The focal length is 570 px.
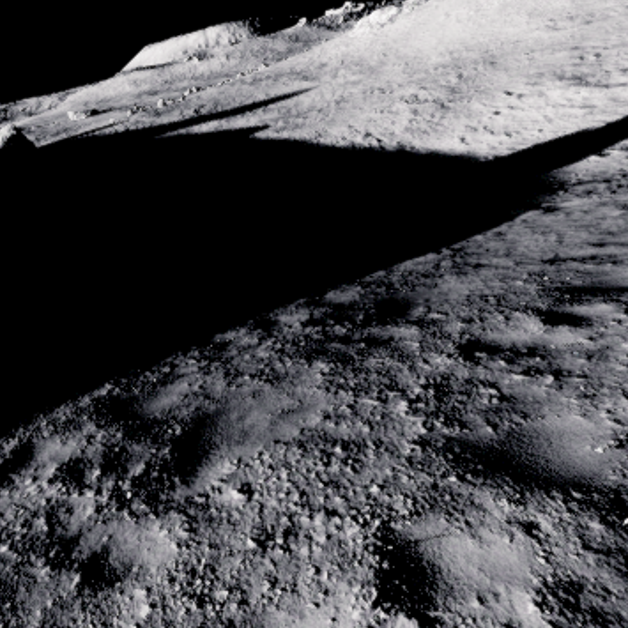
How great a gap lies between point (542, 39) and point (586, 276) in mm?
48977

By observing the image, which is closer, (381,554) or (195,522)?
(381,554)

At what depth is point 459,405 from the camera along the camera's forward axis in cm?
481

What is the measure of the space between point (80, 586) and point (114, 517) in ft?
2.22

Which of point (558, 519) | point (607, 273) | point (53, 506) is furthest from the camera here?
point (607, 273)

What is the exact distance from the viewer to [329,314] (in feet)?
28.3

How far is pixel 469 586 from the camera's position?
9.61 ft

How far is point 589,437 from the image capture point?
3.97m

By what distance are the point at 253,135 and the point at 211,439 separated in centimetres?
5108

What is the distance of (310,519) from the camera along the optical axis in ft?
12.1

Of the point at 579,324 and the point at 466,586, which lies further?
the point at 579,324

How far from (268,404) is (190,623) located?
2634 mm

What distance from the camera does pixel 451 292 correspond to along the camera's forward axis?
27.9 feet

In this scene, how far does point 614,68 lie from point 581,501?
40033 millimetres

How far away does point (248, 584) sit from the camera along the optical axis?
3248 mm

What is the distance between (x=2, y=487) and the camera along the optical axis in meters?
4.93

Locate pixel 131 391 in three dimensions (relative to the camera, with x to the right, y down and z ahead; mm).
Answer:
(-2216, 944, 6675)

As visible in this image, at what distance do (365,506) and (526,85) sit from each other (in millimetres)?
41579

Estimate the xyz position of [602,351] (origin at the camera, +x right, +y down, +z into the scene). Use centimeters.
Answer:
(258, 34, 530)

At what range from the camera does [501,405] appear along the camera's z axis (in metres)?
4.67

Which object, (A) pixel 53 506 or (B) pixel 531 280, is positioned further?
(B) pixel 531 280

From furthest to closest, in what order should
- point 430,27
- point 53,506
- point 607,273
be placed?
point 430,27 → point 607,273 → point 53,506

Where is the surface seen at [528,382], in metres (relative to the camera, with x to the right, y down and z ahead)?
(1.81, 0.60, 4.98)
